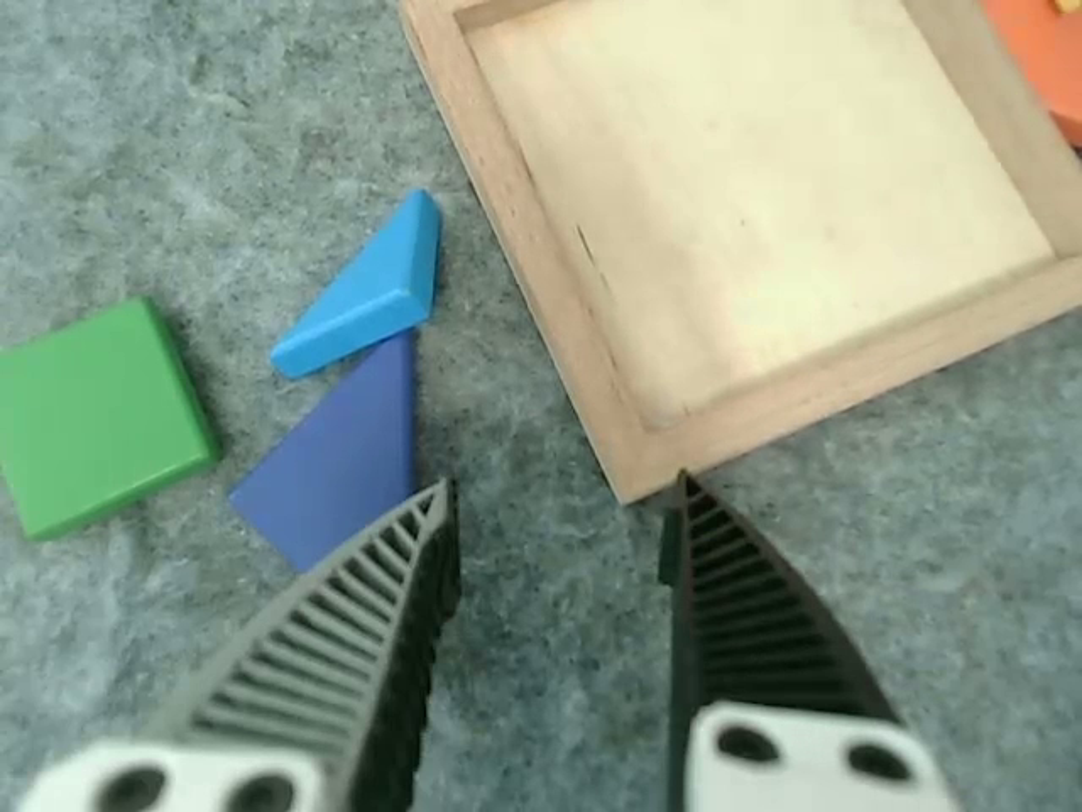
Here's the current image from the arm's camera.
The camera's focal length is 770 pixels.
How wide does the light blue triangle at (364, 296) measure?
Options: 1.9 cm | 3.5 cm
1.9 cm
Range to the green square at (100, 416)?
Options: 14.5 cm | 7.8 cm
14.5 cm
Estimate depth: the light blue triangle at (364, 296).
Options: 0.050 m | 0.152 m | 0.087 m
0.152 m
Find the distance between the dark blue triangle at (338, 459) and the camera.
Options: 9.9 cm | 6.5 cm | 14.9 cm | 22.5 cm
14.9 cm
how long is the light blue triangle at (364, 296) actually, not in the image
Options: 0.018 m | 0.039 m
0.039 m
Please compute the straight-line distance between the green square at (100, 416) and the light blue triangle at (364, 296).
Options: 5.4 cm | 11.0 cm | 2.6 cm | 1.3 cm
5.4 cm
